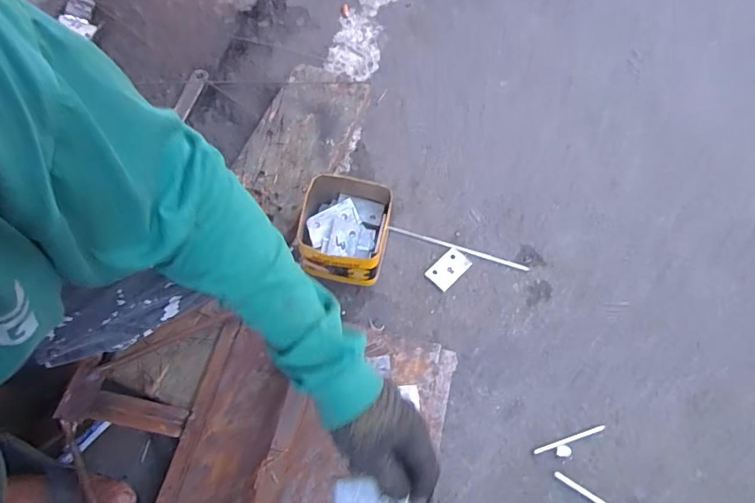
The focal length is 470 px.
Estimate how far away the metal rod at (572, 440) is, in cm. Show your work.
Edge pixels: (532, 454), (605, 427)
Actual size ~ 10.4 cm
Size in pixels = sqrt((605 - 532)**2 + (454 - 427)**2) = 78 px
Distance from the camera = focal length * actual size / size in pixels = 470 * 10.4 / 78 = 62.7 cm
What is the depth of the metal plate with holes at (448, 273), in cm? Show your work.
Edge pixels: (433, 284), (464, 254)
Actual size ~ 6.6 cm
Size in pixels = sqrt((464 - 433)**2 + (284 - 254)**2) = 43 px
Distance from the camera = focal length * actual size / size in pixels = 470 * 6.6 / 43 = 72.1 cm
